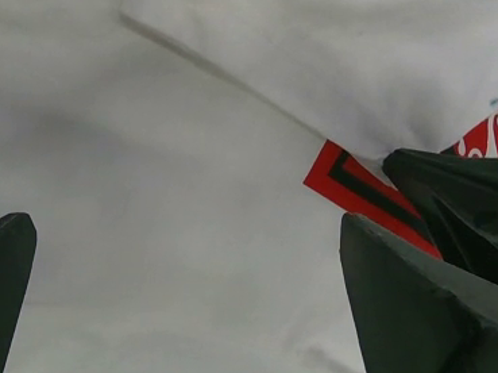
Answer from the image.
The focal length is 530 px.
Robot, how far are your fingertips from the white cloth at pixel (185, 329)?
Something like 10.9 cm.
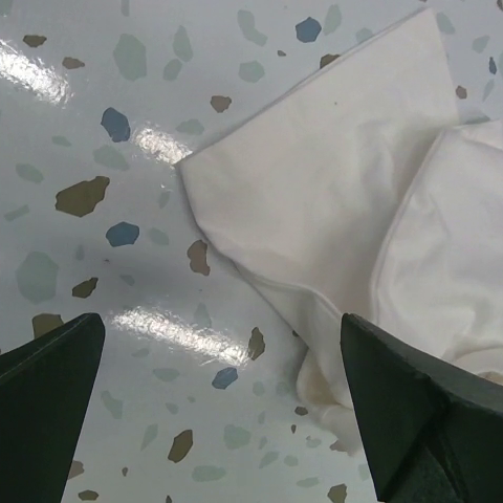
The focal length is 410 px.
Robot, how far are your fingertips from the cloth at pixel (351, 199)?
Something like 13.3 cm.
